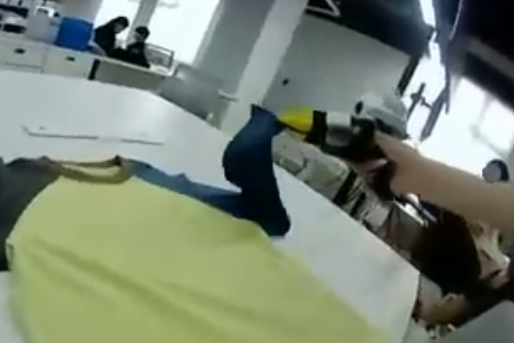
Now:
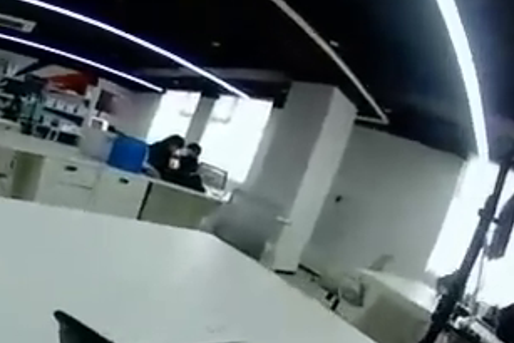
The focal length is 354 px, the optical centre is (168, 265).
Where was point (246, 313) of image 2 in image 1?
[168, 132]
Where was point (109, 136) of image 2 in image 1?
[55, 20]
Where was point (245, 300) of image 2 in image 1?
[169, 126]
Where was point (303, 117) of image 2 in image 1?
[252, 4]
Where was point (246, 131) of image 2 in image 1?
[195, 15]
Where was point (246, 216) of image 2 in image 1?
[190, 89]
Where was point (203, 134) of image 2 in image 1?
[151, 18]
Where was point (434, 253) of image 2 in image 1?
hidden
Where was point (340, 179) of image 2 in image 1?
[288, 64]
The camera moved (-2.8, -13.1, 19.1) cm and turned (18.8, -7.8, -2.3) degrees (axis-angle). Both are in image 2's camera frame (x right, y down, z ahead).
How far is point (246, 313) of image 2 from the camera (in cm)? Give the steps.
Same point in image 1: (168, 132)
Lens distortion: too large to triangulate
Depth by eye ≈ 65.9 cm
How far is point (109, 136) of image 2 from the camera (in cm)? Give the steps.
Same point in image 1: (55, 20)
Lens distortion: too large to triangulate
Depth by eye ≈ 266.7 cm
